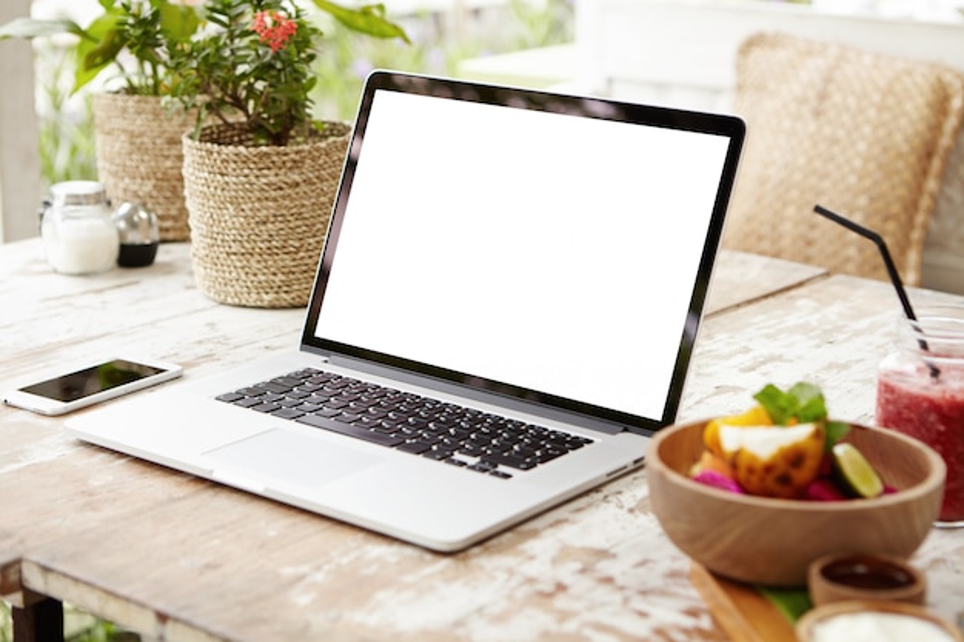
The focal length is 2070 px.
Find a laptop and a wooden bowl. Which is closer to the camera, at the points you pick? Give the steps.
Laptop: pixel (468, 316), depth ≈ 158.7 cm
Wooden bowl: pixel (792, 521), depth ≈ 121.2 cm
Comparison: 121.2 < 158.7
Closer to the camera: wooden bowl
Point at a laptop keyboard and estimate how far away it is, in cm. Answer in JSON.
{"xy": [408, 421], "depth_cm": 150.5}
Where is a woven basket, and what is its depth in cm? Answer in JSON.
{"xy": [259, 213], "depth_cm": 183.5}
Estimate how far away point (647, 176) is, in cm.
152.4
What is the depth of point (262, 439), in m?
1.476
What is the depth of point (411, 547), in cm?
133.6
